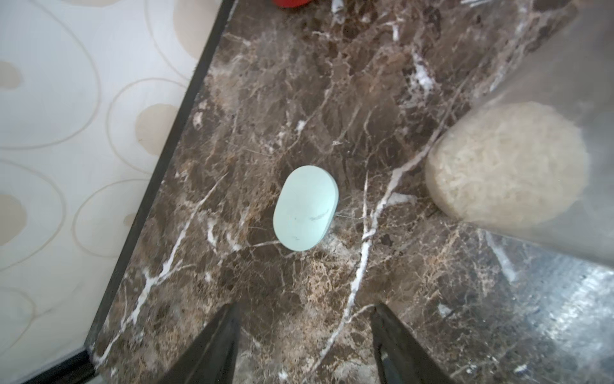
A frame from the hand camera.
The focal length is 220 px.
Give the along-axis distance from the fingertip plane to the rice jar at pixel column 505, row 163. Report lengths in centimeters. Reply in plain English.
The along-axis distance from the fingertips to the rice jar at pixel column 505, row 163 works out to 3.9cm.
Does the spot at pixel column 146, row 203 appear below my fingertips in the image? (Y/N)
N.
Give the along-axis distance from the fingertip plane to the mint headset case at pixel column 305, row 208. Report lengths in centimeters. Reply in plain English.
The along-axis distance from the fingertips to the mint headset case at pixel column 305, row 208 works out to 6.8cm.
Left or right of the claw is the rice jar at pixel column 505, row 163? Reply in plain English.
Aligning the TCP with the rice jar at pixel column 505, row 163 requires a shift to the right.
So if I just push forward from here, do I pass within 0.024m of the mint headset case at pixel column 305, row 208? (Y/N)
Y
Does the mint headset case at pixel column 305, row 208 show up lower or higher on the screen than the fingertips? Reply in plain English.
The mint headset case at pixel column 305, row 208 is higher in the image.
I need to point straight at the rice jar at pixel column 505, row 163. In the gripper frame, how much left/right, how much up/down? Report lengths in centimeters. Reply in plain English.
To line the gripper up with the rice jar at pixel column 505, row 163 in its own frame, it should move 10.0cm to the right and 5.2cm up.
